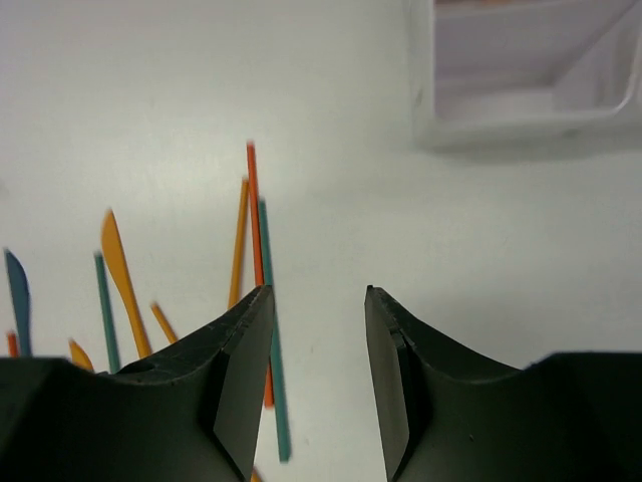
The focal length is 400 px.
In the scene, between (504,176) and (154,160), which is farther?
(154,160)

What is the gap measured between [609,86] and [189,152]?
25.3 cm

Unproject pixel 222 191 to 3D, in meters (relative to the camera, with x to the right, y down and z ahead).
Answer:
(-0.067, -0.033, 0.276)

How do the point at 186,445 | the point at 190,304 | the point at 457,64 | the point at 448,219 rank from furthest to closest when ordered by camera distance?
the point at 190,304
the point at 448,219
the point at 457,64
the point at 186,445

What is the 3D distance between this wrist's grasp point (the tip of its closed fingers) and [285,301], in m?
0.131

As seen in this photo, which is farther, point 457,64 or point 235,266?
point 235,266

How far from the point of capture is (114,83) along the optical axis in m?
0.279

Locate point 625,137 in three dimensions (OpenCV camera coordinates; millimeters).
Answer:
(196, -65, 249)

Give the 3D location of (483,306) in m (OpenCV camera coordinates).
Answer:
(0.111, 0.045, 0.263)

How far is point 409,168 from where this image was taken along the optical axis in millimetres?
263

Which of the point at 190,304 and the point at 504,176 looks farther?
the point at 190,304

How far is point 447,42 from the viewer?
209 millimetres

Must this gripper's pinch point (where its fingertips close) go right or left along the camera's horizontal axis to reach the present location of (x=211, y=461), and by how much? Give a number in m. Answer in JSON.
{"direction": "left", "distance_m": 0.020}

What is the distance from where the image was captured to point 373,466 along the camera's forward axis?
0.276 meters

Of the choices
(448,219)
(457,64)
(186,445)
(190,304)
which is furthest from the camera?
(190,304)

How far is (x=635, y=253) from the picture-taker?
0.827 feet

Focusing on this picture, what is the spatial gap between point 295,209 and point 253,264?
0.159 feet

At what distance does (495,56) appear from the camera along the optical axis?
0.233 m

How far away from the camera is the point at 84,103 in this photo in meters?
0.282

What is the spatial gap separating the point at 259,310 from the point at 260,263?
155 mm

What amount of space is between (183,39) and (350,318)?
226 mm

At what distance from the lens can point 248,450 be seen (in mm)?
106

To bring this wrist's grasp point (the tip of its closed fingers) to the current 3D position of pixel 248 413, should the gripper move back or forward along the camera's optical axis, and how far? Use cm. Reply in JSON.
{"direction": "back", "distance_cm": 4.3}

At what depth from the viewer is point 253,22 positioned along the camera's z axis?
0.877 ft

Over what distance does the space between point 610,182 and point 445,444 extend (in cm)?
26.3

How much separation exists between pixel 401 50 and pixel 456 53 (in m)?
0.045

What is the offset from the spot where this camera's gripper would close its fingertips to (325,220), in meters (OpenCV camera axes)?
(0.005, -0.034, 0.121)
